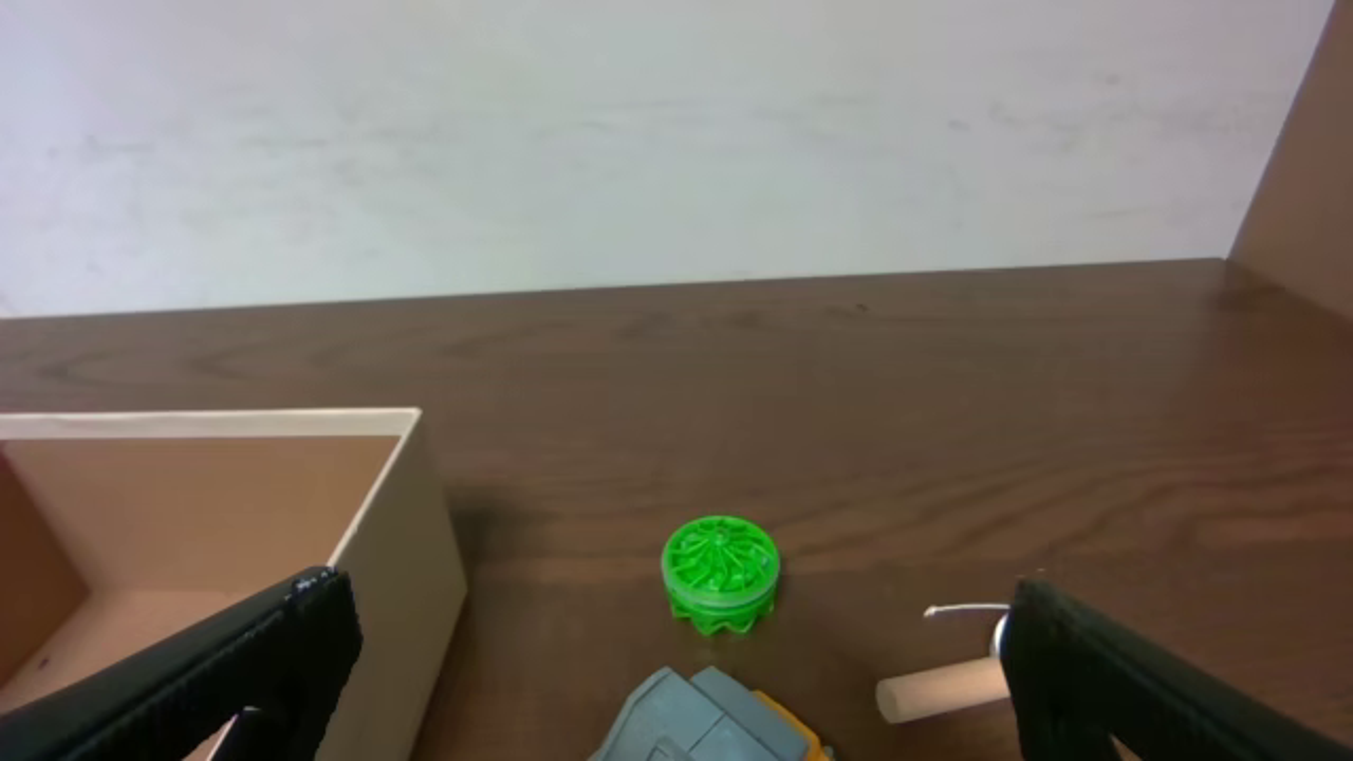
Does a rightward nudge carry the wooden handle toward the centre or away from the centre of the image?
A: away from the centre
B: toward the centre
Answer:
A
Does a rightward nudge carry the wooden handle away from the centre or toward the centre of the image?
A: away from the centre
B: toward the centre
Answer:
A
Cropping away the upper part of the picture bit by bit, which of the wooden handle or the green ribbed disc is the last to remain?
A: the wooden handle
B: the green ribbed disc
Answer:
A
